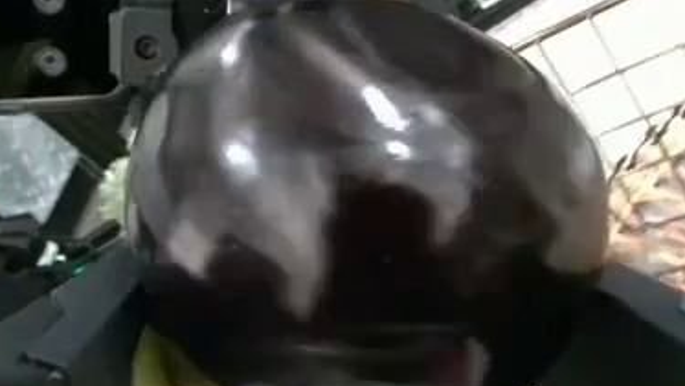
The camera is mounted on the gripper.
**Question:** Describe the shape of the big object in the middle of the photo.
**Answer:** It is rounded and bulbous.

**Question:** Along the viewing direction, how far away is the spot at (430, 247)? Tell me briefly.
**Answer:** The estimated depth of the spot at (430, 247) from the camera is 64 mm.

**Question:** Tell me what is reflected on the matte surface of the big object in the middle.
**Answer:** Its surface is glossy, not matte; it shows bright highlights.

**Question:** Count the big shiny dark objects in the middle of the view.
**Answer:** There is one big shiny dark object.

